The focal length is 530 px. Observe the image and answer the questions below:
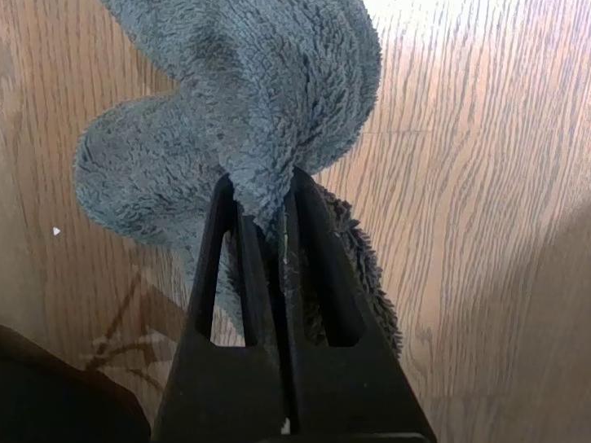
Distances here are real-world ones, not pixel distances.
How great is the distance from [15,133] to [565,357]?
627 mm

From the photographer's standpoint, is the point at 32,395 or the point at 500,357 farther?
the point at 500,357

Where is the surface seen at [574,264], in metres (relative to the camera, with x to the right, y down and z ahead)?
(0.278, 0.042, 0.577)

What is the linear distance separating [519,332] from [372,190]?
0.821 feet

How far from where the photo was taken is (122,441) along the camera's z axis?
1.647ft

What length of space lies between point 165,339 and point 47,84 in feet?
0.927

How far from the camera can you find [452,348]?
60.6 centimetres

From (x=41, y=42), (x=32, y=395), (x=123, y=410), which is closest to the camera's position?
(x=41, y=42)

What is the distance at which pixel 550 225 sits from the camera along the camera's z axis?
55.1 centimetres

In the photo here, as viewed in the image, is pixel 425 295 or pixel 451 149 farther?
pixel 425 295

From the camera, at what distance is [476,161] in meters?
0.507

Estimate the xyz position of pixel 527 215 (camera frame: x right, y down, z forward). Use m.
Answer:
(0.221, -0.007, 0.543)

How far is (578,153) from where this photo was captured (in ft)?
1.703

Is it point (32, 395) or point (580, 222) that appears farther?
point (580, 222)

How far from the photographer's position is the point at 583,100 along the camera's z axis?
0.497m

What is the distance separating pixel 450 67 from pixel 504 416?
43.1cm

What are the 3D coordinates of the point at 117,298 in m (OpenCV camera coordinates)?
(-0.182, 0.077, 0.511)

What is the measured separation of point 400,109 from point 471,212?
0.131 m

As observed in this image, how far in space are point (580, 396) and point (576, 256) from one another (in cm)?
19.9

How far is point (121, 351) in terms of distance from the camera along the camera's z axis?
53.9cm

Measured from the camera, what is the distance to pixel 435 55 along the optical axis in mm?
455

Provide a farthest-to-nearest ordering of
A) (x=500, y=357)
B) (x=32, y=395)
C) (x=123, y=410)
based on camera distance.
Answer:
(x=500, y=357), (x=123, y=410), (x=32, y=395)

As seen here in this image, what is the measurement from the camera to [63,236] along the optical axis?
18.68 inches
